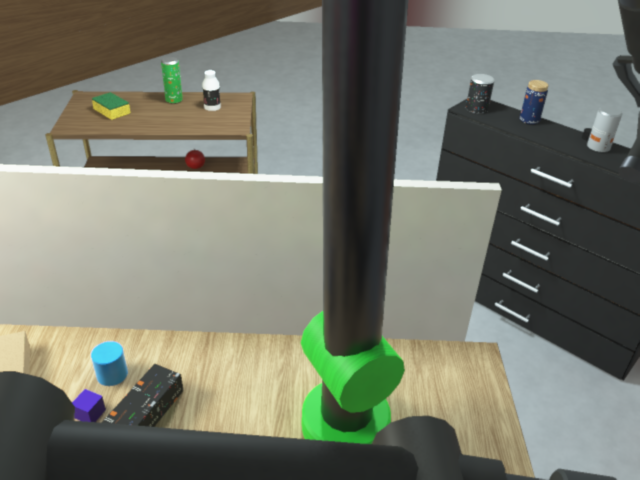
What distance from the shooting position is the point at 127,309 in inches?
48.16

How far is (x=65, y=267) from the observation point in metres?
1.163

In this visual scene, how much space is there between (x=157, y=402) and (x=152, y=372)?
5.3 centimetres

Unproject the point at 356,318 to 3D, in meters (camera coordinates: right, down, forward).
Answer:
(0.040, 0.085, 0.689)

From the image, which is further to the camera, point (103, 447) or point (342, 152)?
point (342, 152)

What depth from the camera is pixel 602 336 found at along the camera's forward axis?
2059mm

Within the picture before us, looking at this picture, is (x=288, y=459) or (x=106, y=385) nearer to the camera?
(x=288, y=459)

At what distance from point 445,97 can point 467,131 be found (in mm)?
1864

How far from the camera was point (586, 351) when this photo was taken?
212.4 centimetres

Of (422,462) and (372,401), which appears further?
(372,401)

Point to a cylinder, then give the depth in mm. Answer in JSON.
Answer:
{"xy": [109, 363], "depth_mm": 877}

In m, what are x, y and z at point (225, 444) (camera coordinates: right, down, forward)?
(-0.074, 0.160, 0.498)

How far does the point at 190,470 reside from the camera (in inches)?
18.53

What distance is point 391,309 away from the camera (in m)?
1.210

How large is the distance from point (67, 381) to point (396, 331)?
613 mm

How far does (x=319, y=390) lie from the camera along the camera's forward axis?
86.6 cm

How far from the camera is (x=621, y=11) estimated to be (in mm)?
712

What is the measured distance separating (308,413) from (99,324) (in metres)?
0.592
